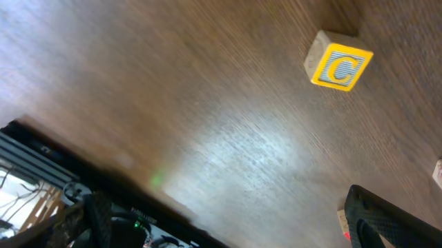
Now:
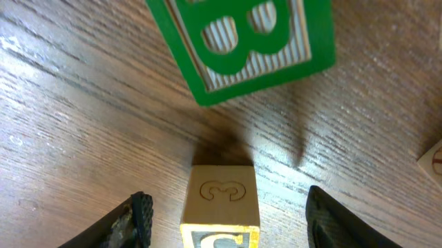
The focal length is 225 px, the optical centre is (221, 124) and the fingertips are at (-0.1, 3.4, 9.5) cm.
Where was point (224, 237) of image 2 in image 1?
[347, 60]
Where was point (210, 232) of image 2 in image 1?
[341, 55]
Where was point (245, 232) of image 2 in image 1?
[362, 57]
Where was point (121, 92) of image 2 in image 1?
out of view
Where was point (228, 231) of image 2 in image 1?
[352, 55]
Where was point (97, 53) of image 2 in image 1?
out of view
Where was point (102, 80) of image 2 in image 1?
out of view
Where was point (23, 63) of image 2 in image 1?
out of view
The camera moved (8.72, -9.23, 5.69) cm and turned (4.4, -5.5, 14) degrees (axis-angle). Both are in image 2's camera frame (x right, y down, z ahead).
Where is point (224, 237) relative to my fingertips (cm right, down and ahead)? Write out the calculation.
Match in image 1: (347, 60)
Lens distortion: small
Corrected for the turn = (347, 60) rotated by (-4.4, 5.5, -14) degrees = (355, 43)
Disparity in y = 43 - 237 = -194 px
Pixels from centre = 43 - 124 = -81 px
Depth = (focal length * move down - pixels from centre * move ahead) / disparity = (225 * (-9.23) - (-81) * 5.69) / (-194) = (-2076.75 - (-460.89)) / (-194) = -1615.86 / (-194) = 8.3 cm
Right of the camera = (x - centre x) * depth / focal length = (224 - 221) * 8.3 / 225 = 0.1 cm
Down from the camera = (y - centre y) * depth / focal length = (237 - 124) * 8.3 / 225 = 4.2 cm
From the fingertips = (right, down, depth) - fingertips = (0.1, 4.2, 8.3) - (-0.1, 3.4, 9.5) = (0.2, 0.8, -1.2) cm
If I closed now, would that point be between the fingertips? yes
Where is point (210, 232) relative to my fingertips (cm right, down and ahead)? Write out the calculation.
Match in image 1: (341, 55)
Lens distortion: small
Corrected for the turn = (341, 55) rotated by (-4.4, 5.5, -14) degrees = (347, 40)
Disparity in y = 40 - 232 = -192 px
Pixels from centre = 40 - 124 = -84 px
Depth = (focal length * move down - pixels from centre * move ahead) / disparity = (225 * (-9.23) - (-84) * 5.69) / (-192) = (-2076.75 - (-477.96)) / (-192) = -1598.79 / (-192) = 8.3 cm
Right of the camera = (x - centre x) * depth / focal length = (210 - 221) * 8.3 / 225 = -0.4 cm
Down from the camera = (y - centre y) * depth / focal length = (232 - 124) * 8.3 / 225 = 4.0 cm
From the fingertips = (right, down, depth) - fingertips = (-0.4, 4.0, 8.3) - (-0.1, 3.4, 9.5) = (-0.3, 0.6, -1.2) cm
If I closed now, would that point be between the fingertips? yes
